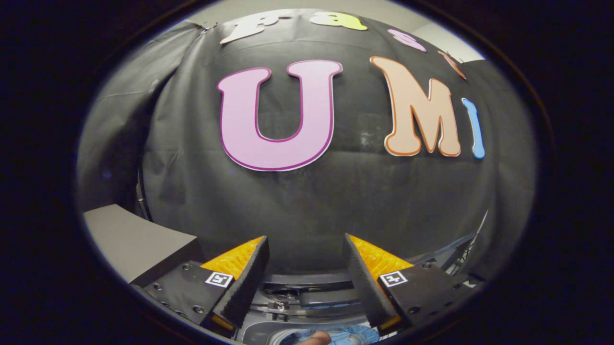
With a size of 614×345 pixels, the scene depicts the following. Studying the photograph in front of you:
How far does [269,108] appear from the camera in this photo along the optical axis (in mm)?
304

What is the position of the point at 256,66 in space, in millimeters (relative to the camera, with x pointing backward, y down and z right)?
(-278, -327, -138)

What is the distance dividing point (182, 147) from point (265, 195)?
30.2cm

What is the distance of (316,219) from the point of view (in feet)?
1.17

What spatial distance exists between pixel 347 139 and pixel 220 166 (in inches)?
11.96

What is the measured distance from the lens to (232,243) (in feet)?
1.24

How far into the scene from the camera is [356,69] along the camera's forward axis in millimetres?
272

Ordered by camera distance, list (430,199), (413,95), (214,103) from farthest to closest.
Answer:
(430,199)
(214,103)
(413,95)

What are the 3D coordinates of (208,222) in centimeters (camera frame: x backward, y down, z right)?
(-36.5, 14.4, -29.6)

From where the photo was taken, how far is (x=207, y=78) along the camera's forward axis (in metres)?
0.29

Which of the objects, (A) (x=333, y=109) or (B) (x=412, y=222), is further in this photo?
(B) (x=412, y=222)

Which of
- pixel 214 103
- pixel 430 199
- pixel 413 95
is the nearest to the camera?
pixel 413 95

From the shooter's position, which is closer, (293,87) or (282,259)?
(293,87)

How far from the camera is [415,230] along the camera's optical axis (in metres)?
0.37

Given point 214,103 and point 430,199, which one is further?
point 430,199

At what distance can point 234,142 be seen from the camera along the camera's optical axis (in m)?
0.32

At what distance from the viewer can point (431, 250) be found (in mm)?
383

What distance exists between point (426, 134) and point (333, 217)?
1.074ft

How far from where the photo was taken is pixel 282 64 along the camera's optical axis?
275mm

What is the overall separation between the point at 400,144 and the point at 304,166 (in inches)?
8.38

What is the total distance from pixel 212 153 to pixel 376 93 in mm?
424

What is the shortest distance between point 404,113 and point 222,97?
44.0cm

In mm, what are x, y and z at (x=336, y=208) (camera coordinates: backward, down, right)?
(-348, 77, 58)
